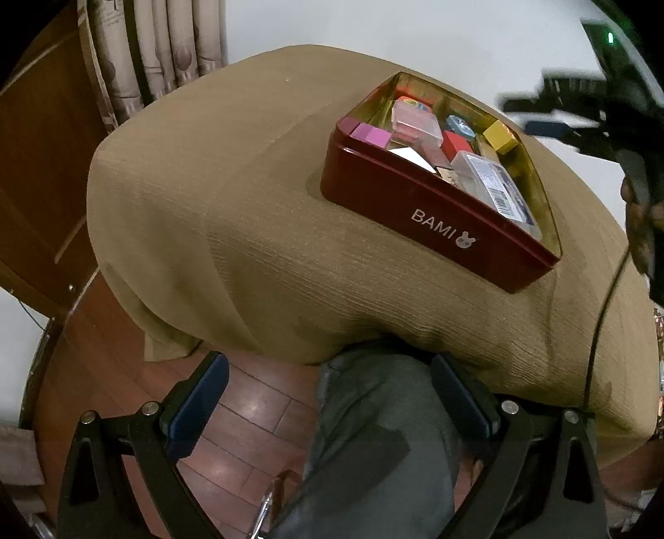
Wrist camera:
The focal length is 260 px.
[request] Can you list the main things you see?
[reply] Table, brown cloth, red tin, coloured blocks, clear plastic boxes, curtain, wooden floor, a person's leg
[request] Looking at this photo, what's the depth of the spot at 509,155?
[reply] ~8.6 inches
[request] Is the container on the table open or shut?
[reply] It is open, with its contents showing.
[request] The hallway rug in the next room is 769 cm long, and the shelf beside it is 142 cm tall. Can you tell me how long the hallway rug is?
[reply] The hallway rug is 769 cm long.
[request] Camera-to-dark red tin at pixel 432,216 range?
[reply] ~5.2 inches
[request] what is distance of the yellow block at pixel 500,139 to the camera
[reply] ~8.3 inches
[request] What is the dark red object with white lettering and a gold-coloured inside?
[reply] It is an open tin with small items in it.
